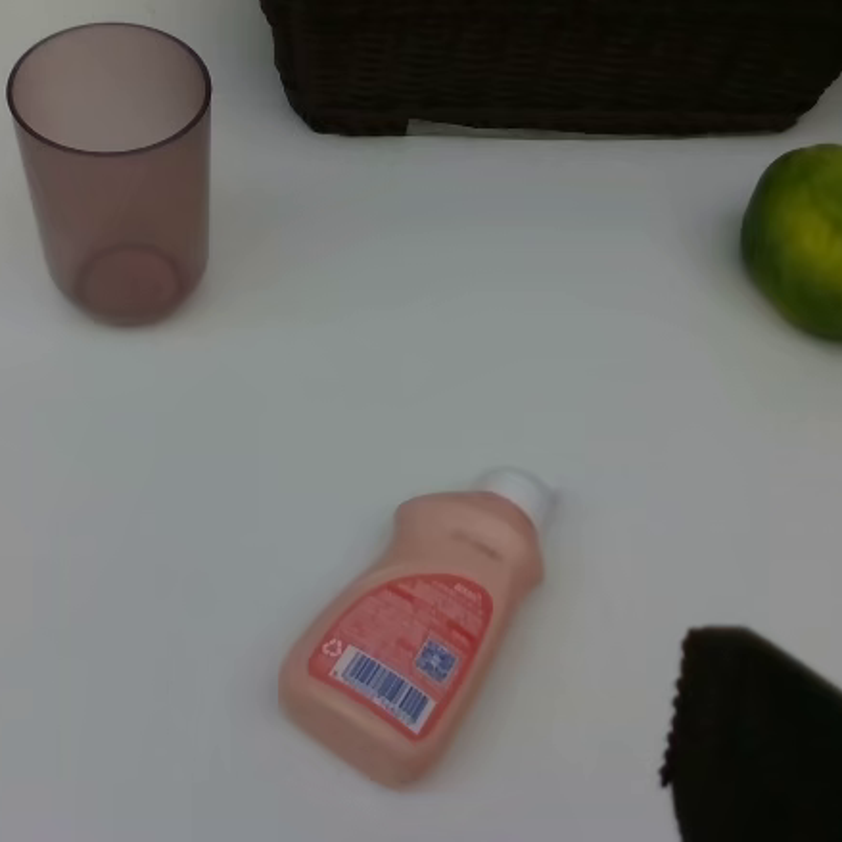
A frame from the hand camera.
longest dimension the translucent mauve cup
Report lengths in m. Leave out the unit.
0.111

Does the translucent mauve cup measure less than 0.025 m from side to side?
no

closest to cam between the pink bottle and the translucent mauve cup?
pink bottle

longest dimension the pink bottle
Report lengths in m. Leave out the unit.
0.116

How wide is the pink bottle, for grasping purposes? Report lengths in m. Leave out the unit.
0.046

